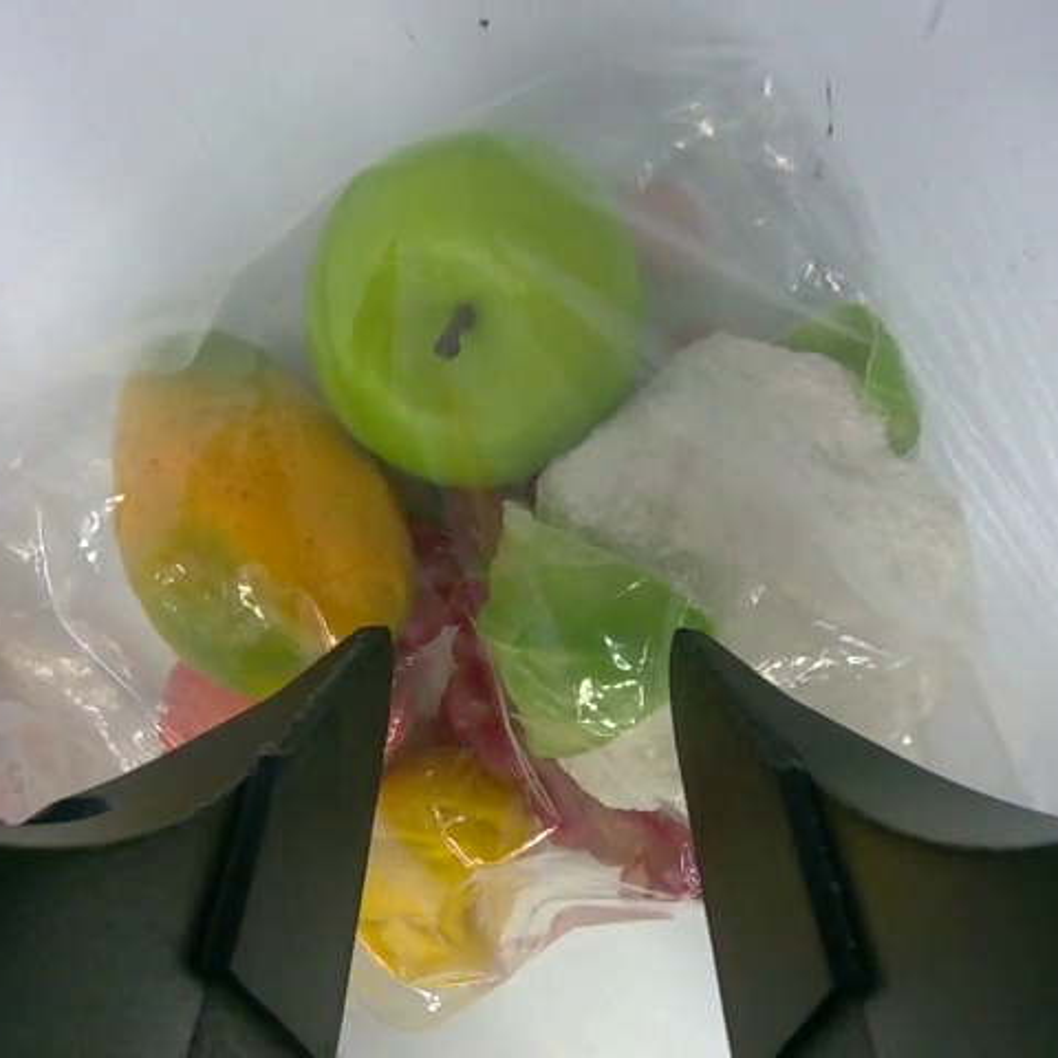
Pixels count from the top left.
**What are the camera-frame x, y, z coordinates of the green apple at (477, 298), in cm? The axes are x right, y down, z forward.**
[-1.2, -4.8, 17.1]

